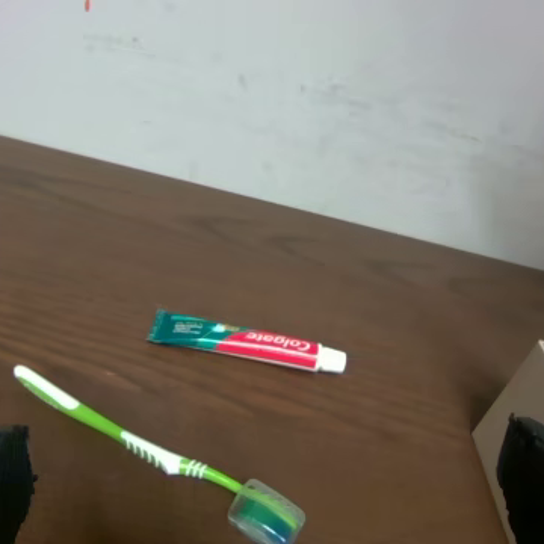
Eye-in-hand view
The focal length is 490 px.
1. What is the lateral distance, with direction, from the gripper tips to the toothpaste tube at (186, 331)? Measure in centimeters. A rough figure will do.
That's 5 centimeters left.
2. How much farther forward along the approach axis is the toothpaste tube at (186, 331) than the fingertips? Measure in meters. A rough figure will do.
Approx. 0.23 meters.
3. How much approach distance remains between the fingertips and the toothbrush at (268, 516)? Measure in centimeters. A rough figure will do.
Roughly 10 centimeters ahead of the tips.
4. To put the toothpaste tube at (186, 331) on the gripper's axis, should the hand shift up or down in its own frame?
Shift down.
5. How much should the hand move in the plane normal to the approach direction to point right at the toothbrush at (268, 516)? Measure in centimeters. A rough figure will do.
Go 1 centimeter right and 15 centimeters down.
